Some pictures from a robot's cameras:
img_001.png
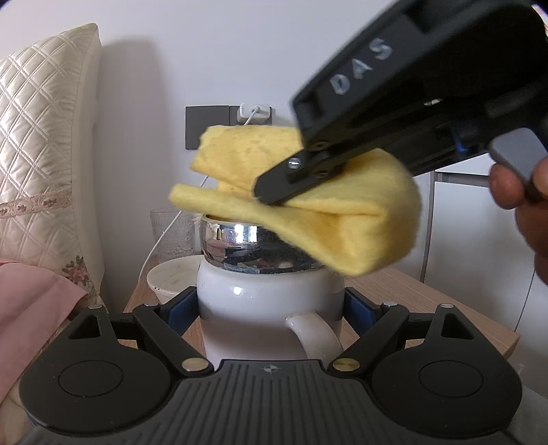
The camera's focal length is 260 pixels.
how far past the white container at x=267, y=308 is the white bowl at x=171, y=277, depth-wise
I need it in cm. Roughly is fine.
22 centimetres.
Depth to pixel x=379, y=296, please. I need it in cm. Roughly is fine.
28 centimetres.
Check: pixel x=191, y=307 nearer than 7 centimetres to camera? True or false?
False.
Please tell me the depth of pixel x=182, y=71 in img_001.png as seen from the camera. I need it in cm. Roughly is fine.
41 centimetres.
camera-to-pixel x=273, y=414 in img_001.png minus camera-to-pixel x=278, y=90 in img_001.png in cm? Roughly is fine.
-41 centimetres.
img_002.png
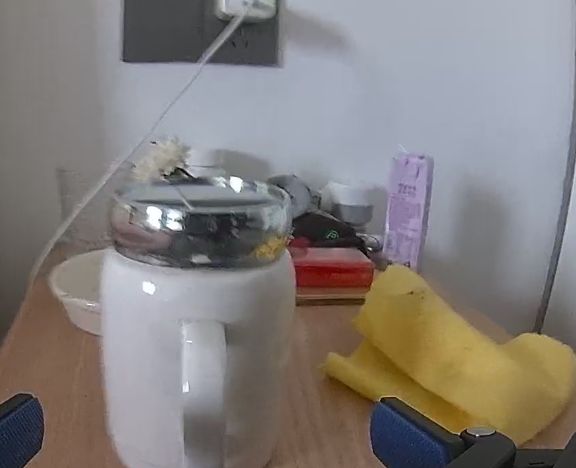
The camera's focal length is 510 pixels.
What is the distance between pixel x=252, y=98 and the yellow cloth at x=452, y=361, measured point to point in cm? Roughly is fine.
38 centimetres.
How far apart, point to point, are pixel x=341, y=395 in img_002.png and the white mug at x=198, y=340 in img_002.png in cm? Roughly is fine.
15 centimetres.
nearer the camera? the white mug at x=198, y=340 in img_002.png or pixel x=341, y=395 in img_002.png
The white mug at x=198, y=340 in img_002.png.
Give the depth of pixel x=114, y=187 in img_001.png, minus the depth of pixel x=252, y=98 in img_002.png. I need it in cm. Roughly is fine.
-14 centimetres.
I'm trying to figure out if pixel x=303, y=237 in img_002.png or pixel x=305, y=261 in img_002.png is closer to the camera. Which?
Pixel x=305, y=261 in img_002.png.
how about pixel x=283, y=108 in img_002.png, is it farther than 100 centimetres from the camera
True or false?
False.
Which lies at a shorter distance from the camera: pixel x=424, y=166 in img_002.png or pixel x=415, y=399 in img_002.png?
Pixel x=415, y=399 in img_002.png.
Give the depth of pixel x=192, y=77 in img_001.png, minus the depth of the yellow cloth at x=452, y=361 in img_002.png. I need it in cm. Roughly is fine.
13 centimetres.
